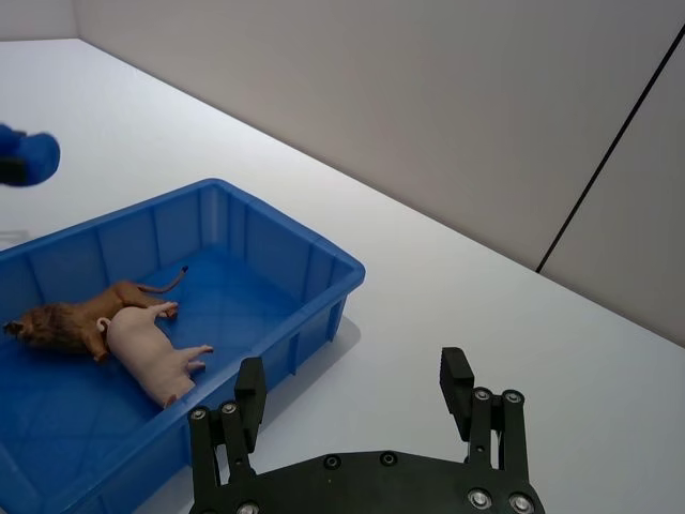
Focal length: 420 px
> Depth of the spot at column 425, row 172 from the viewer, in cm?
52.9cm.
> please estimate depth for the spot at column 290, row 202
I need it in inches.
20.0in.
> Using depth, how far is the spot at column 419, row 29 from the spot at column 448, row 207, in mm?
206mm.
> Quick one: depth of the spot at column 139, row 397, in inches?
11.0in.
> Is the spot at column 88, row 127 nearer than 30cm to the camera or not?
Nope.
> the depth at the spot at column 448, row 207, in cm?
53.0cm.
